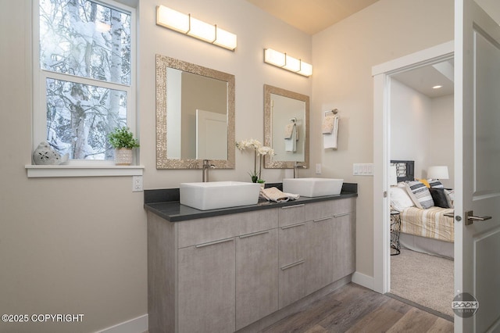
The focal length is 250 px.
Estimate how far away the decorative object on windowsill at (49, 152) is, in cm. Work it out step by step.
Edge pixels: (32, 155), (68, 155)
Real size ≈ 21.7 cm
Size in the image = 68 - 32 = 36 px
Depth = focal length · real size / size in the image = 250 · 21.7 / 36 = 150.7 cm
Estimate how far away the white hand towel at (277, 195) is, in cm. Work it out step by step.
Edge pixels: (260, 190), (298, 198)
Real size ≈ 31.9 cm
Size in the image = √((298 - 260)² + (198 - 190)²) = 39 px
Depth = focal length · real size / size in the image = 250 · 31.9 / 39 = 204.5 cm
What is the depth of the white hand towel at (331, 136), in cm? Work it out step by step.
Edge pixels: (335, 116), (333, 149)
Real size ≈ 35.8 cm
Size in the image = √((335 - 333)² + (149 - 116)²) = 33 px
Depth = focal length · real size / size in the image = 250 · 35.8 / 33 = 271.2 cm
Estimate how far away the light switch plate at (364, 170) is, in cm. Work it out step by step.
Edge pixels: (352, 169), (373, 169)
Real size ≈ 20.8 cm
Size in the image = 373 - 352 = 21 px
Depth = focal length · real size / size in the image = 250 · 20.8 / 21 = 247.6 cm
